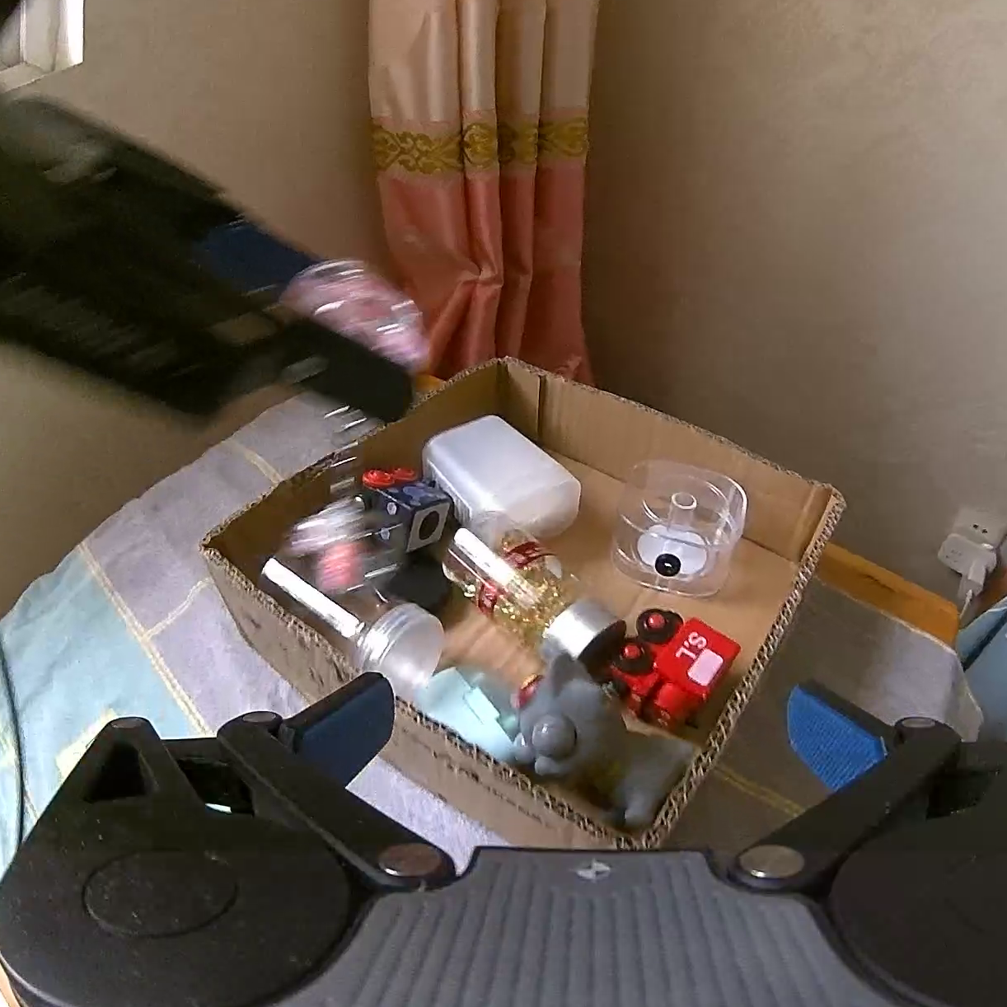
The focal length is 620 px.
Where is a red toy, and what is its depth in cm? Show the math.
Location: (666, 672)
Endpoints: (639, 716), (697, 619)
Size in pixels = √((697 − 639)² + (716 − 619)²) = 113 px
Actual size ≈ 5.4 cm
Depth = focal length × actual size ÷ size in pixels = 620 × 5.4 ÷ 113 = 29.6 cm
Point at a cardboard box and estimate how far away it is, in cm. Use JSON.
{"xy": [597, 433], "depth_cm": 41.5}
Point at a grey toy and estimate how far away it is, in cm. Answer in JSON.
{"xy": [574, 735], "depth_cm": 22.8}
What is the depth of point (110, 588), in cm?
32.5
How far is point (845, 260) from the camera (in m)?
0.712
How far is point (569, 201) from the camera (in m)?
0.665
